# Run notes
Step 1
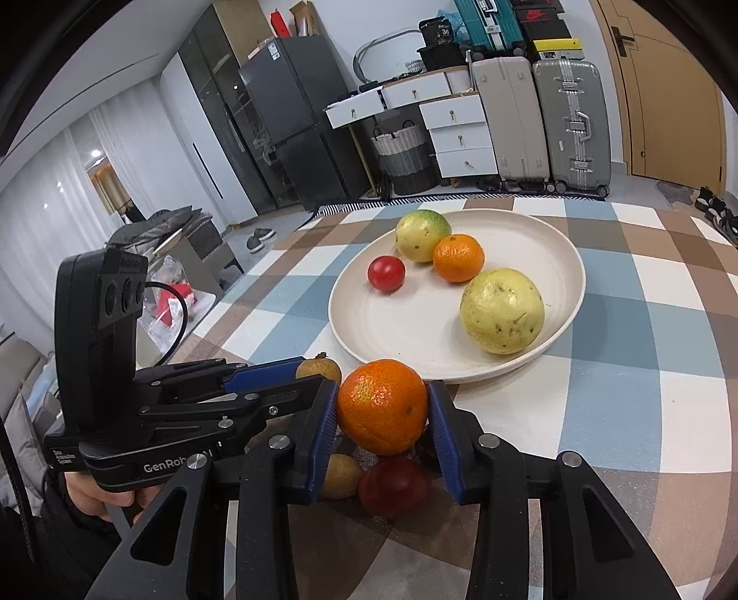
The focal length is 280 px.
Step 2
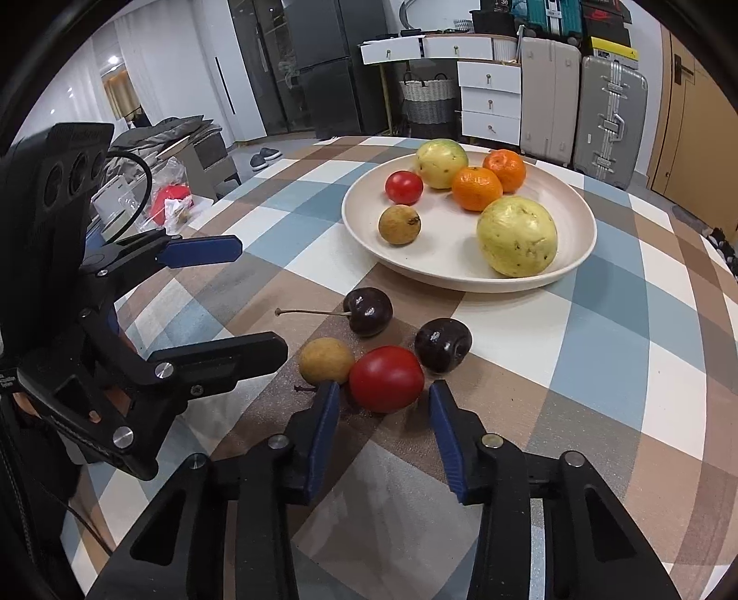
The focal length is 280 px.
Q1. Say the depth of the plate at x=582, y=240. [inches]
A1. 7.2

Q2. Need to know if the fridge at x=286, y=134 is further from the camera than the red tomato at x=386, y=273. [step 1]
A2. Yes.

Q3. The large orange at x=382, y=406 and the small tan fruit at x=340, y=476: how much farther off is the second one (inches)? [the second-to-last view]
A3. 0.8

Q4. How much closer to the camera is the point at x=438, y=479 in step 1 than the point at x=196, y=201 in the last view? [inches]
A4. 21.7

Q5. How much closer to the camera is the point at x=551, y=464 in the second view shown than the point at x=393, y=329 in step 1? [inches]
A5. 6.7

